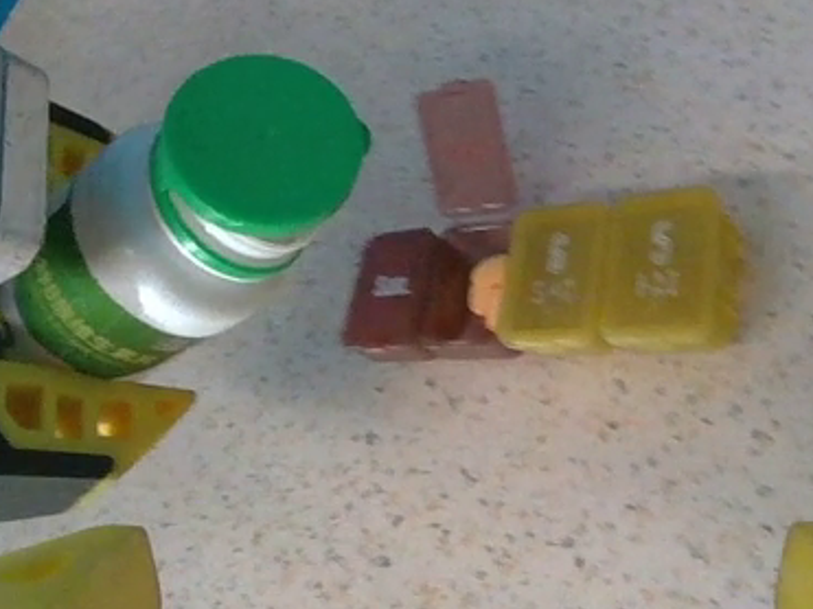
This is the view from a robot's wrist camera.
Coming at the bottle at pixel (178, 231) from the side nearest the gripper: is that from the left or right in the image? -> right
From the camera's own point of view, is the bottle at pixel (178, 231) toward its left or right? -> left
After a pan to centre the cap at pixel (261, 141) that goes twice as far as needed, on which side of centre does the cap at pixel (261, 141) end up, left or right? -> right
